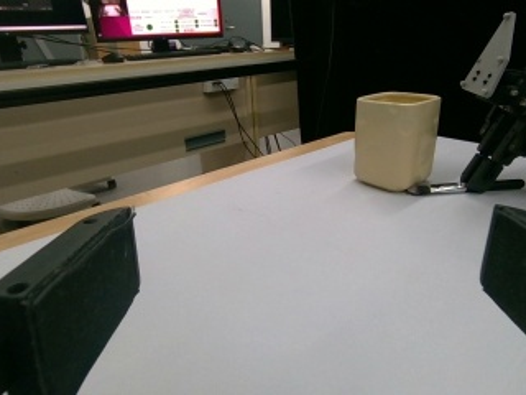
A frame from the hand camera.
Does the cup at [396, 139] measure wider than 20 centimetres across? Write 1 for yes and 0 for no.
0
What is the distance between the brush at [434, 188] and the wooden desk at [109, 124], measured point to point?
1260 millimetres
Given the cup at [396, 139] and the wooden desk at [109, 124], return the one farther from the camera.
the wooden desk
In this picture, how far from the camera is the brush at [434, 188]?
438 millimetres
